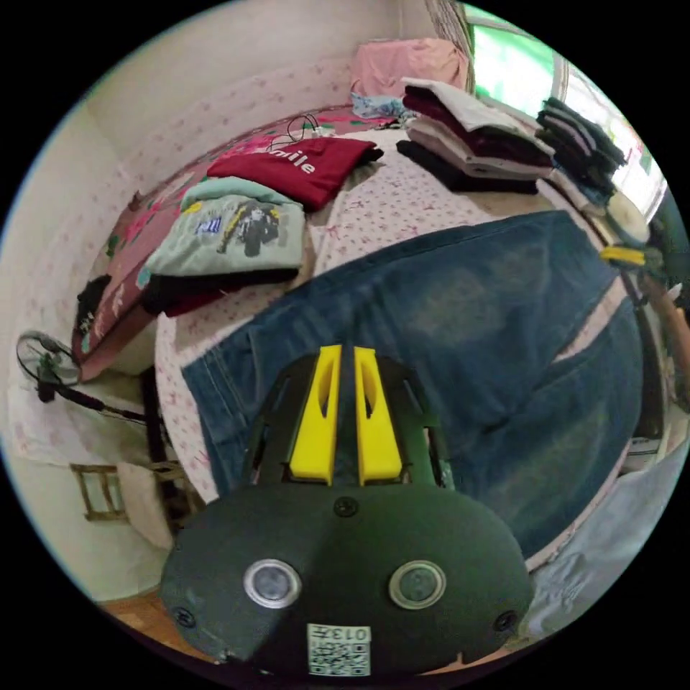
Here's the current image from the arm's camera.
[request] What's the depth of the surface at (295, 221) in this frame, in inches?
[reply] 10.1 inches
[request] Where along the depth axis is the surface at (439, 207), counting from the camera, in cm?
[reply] 33.3 centimetres
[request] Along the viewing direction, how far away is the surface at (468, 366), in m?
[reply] 0.227 metres
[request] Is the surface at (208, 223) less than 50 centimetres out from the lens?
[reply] Yes
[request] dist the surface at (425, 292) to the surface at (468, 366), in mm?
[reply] 118 millimetres
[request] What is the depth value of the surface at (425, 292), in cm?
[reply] 27.1 centimetres
